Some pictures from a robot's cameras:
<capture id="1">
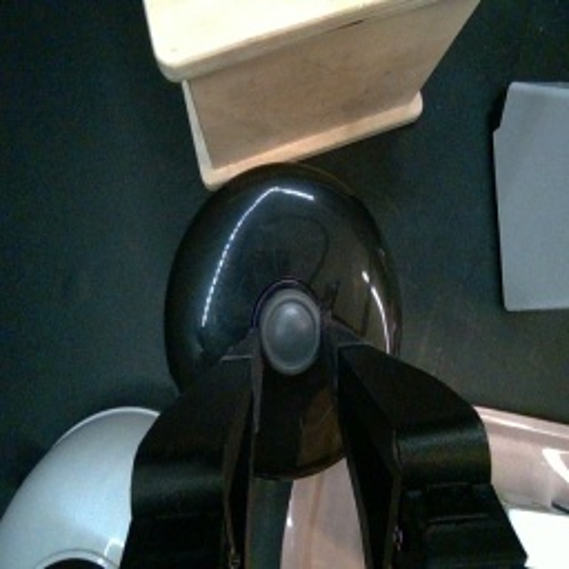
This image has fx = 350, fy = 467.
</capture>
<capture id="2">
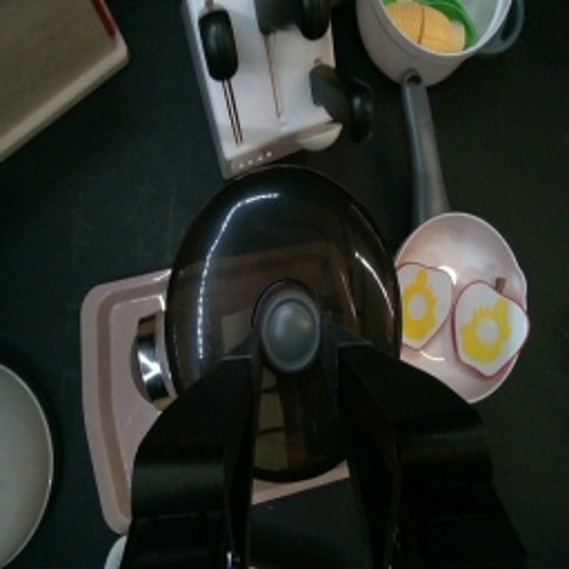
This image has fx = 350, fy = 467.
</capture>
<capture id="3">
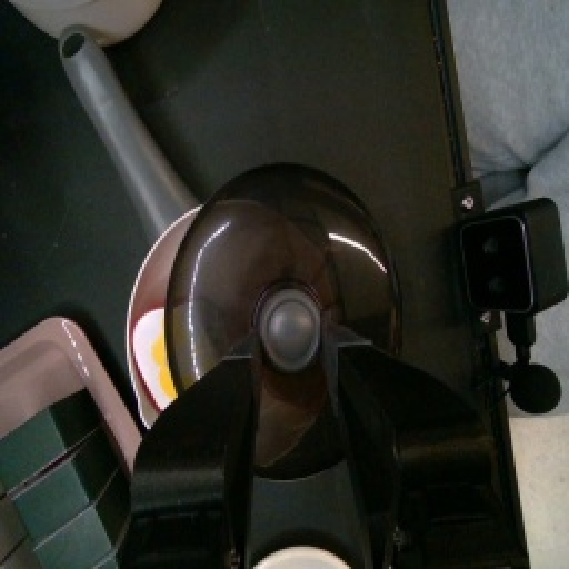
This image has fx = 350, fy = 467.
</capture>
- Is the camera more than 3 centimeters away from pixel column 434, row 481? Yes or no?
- Yes
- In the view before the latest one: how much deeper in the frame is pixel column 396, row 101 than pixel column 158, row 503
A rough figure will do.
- 27 centimeters
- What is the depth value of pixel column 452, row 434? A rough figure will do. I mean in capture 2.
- 7 centimeters
